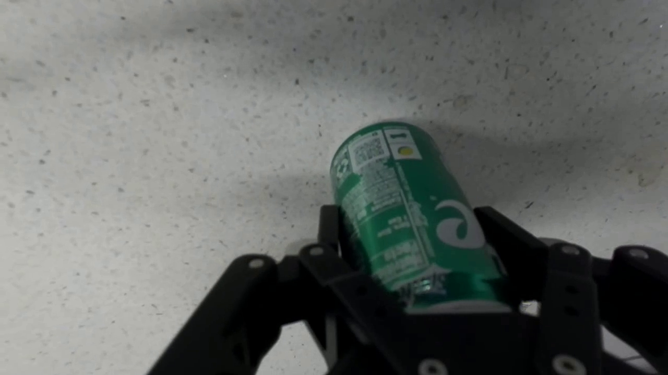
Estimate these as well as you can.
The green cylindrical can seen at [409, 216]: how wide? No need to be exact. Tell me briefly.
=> Best guess: 50 millimetres.
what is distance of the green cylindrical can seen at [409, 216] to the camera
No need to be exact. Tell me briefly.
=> Close to 135 millimetres.
